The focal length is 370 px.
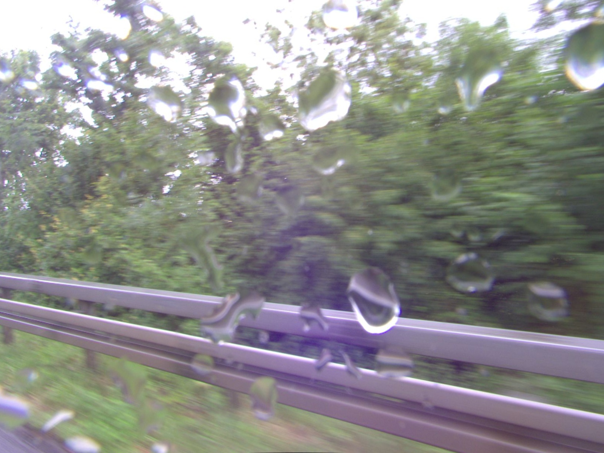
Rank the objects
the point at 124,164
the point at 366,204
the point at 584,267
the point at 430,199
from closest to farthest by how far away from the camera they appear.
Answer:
1. the point at 584,267
2. the point at 430,199
3. the point at 366,204
4. the point at 124,164

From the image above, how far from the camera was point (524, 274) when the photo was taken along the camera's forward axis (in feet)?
12.9

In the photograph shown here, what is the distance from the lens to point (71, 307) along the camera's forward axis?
771 cm

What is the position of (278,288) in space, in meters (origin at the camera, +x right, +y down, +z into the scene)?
(-0.36, 0.91, 5.62)

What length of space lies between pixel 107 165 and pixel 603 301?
966 centimetres

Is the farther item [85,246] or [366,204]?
[85,246]

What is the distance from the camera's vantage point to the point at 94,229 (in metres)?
7.80

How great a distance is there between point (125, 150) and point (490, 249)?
23.8ft

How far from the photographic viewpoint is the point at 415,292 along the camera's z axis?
15.7 ft

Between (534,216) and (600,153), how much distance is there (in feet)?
2.22

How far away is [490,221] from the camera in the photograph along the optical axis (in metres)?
4.71

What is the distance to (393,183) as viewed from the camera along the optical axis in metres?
5.04

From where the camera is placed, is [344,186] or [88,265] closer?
[344,186]

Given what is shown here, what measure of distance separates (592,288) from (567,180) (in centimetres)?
116

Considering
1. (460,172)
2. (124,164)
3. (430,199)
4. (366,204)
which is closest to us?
(430,199)

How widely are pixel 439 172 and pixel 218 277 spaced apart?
3768 millimetres

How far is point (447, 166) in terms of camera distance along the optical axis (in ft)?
18.4

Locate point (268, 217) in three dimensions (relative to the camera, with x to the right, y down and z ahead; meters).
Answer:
(-0.51, -0.14, 5.76)

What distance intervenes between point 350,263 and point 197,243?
2860mm

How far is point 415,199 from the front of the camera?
18.8ft

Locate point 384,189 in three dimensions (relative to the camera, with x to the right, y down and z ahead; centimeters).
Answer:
(116, -50, 527)

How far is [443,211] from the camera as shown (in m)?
5.31

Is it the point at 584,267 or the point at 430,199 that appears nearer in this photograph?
the point at 584,267
